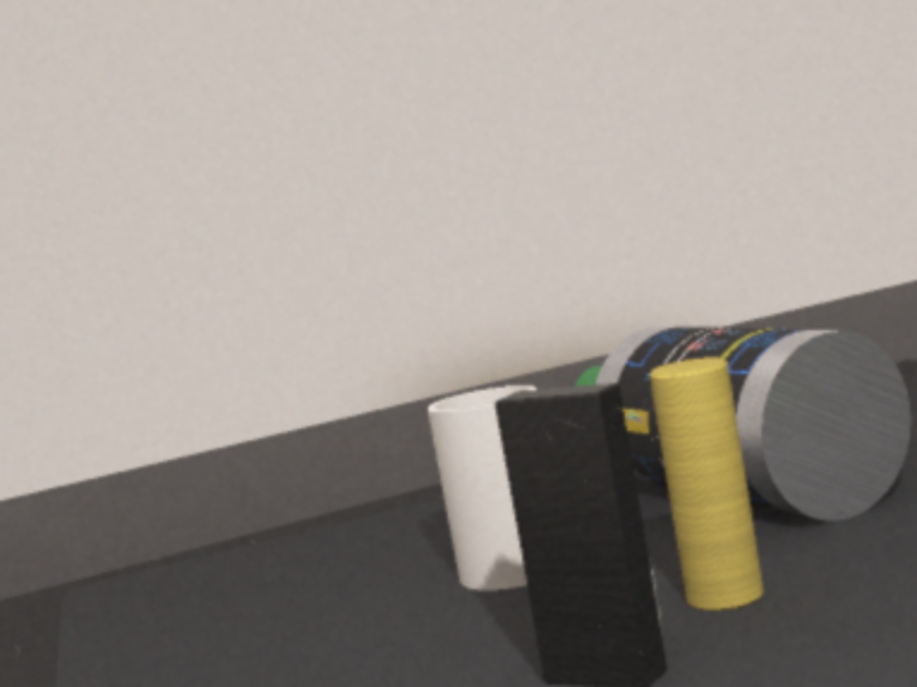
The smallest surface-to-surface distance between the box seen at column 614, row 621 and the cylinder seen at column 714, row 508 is 48 mm.
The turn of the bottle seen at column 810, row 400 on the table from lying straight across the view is 64 degrees.
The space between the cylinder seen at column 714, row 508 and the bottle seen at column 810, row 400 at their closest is 45 mm.
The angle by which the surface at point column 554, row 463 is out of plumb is 0 degrees.
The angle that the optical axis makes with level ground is 7 degrees.
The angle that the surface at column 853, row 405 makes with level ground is 90 degrees.
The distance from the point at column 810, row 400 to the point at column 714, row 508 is 90 mm.
